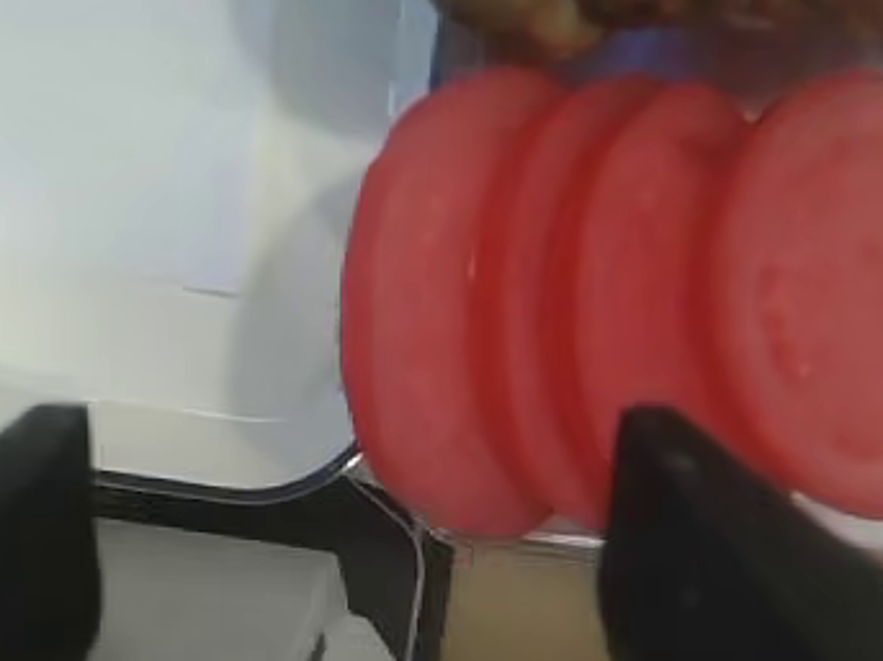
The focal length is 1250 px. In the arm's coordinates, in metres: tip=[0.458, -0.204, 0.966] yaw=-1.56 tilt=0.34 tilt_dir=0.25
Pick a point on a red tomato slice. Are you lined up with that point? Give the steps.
Red tomato slice: at (876, 286)
Where the gripper would land: (384, 385)
Gap right in the image: about 0.087 m
Gap up in the image: about 0.013 m
Image right, in the arm's axes = (cos(yaw), sin(yaw)) = (cos(-1.56), sin(-1.56)) = (0.011, -1.000)
Image up, in the arm's axes = (-sin(yaw), cos(yaw)) = (1.000, 0.011)
Move = gap right * image right + gap up * image up = 0.087 * (0.011, -1.000) + 0.013 * (1.000, 0.011) = (0.014, -0.087) m
Goal = tip + move = (0.458, -0.204) + (0.014, -0.087) = (0.472, -0.291) m
Length of the move = sqrt(0.014^2 + (-0.087)^2) = 0.088 m
Lined up (within 0.02 m)? 0.088 >= 0.02, so no
